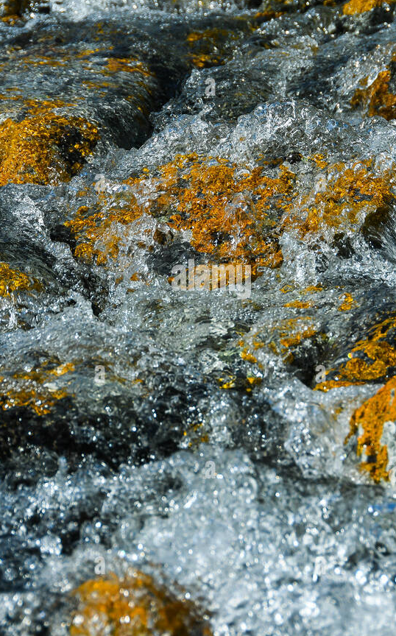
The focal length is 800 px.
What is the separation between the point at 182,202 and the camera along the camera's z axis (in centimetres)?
498

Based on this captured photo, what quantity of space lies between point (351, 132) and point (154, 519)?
10.4 ft

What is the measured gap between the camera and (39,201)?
517cm

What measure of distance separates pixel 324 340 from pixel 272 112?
2.27 metres

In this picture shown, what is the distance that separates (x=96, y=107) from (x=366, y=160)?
6.91ft

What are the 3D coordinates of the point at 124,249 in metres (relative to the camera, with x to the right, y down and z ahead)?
(-0.44, -0.41, 4.81)

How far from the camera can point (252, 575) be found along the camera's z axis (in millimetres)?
2911

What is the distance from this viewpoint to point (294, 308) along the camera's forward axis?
4.18 m

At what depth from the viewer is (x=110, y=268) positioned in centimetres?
475

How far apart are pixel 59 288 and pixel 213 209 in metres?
1.07

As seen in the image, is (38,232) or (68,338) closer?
(68,338)

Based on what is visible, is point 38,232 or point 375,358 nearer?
point 375,358

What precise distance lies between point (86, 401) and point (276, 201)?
1.98m

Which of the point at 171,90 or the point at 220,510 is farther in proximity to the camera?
the point at 171,90

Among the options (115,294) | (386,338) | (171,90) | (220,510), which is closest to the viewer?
(220,510)

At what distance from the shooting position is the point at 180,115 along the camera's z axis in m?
6.11

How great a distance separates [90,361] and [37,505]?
0.82 m

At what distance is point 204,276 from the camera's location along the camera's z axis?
4569 millimetres

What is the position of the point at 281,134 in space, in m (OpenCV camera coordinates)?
(0.56, -1.24, 5.38)

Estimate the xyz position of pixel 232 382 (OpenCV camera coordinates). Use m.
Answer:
(0.16, 0.30, 3.69)

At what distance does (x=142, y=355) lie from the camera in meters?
3.88

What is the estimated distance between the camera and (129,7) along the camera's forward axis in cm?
847

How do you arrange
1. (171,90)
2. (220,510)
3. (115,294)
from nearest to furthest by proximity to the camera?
(220,510), (115,294), (171,90)
